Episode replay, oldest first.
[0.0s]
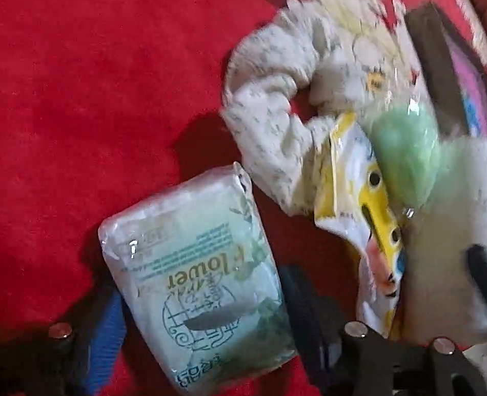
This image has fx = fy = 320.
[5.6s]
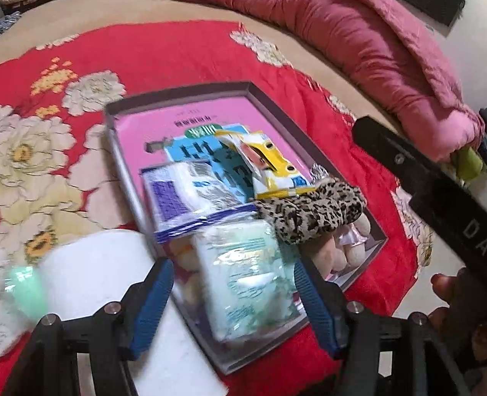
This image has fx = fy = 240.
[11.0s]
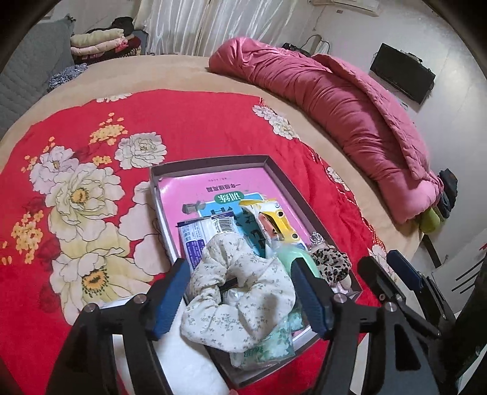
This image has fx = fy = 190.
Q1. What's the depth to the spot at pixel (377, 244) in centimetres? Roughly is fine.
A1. The camera sees the spot at pixel (377, 244) at a depth of 34 cm.

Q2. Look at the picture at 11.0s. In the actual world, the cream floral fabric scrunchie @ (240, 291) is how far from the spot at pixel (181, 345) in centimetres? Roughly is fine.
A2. A string stretched from the cream floral fabric scrunchie @ (240, 291) to the spot at pixel (181, 345) would measure 7 cm.

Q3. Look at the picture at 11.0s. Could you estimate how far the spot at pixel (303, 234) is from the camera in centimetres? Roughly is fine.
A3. From where the picture was taken, the spot at pixel (303, 234) is about 30 cm away.

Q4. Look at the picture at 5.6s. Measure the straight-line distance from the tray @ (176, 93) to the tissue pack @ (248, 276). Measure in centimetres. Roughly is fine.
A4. The distance of the tray @ (176, 93) from the tissue pack @ (248, 276) is about 26 cm.

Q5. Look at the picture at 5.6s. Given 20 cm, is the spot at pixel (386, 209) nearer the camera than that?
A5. No

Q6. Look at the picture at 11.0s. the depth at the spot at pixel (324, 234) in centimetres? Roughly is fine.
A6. Measured from the camera, the spot at pixel (324, 234) is 28 cm away.

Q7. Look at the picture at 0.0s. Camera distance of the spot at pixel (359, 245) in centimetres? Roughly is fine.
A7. The camera sees the spot at pixel (359, 245) at a depth of 12 cm.

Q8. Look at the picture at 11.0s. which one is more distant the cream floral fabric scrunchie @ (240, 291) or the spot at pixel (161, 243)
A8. Between the spot at pixel (161, 243) and the cream floral fabric scrunchie @ (240, 291), the one that lies farther from the camera is the spot at pixel (161, 243).

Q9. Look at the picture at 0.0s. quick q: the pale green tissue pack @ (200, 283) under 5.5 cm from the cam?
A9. No

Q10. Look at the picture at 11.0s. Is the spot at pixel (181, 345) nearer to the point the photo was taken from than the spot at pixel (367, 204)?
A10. Yes

